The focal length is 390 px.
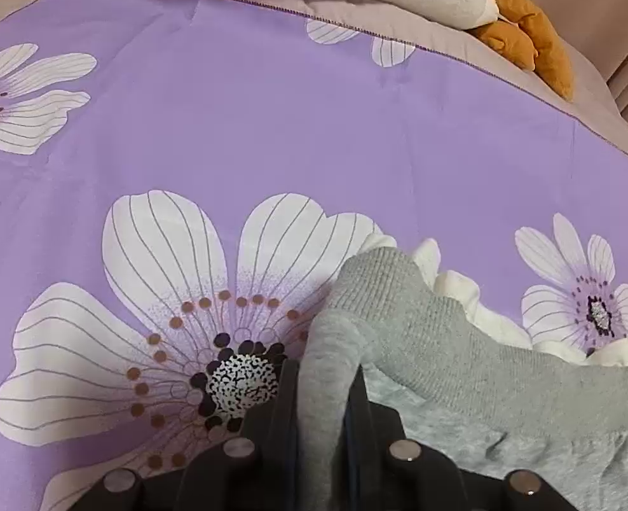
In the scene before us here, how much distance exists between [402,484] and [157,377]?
0.12m

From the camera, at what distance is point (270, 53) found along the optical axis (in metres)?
0.35

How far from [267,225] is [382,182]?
106 mm

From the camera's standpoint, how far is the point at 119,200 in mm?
198

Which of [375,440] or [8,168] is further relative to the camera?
[8,168]

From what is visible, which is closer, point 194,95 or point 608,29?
point 194,95

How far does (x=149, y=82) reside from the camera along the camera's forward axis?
27.0 cm

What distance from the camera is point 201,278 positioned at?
19.1 centimetres

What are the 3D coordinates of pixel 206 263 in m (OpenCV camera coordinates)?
(-0.055, 0.004, 0.197)

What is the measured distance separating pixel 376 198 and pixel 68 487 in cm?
25.0

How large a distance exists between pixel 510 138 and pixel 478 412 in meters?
0.34

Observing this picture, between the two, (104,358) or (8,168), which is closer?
(104,358)

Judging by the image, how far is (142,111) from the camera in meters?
0.25

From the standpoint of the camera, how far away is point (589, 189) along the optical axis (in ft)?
1.34

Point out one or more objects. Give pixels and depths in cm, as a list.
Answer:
- bed (262, 127): 27.8 cm
- grey garment (548, 433): 16.8 cm

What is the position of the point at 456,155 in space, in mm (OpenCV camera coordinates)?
(136, -97, 351)

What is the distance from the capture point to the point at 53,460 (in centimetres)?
11.4

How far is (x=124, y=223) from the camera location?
191 millimetres
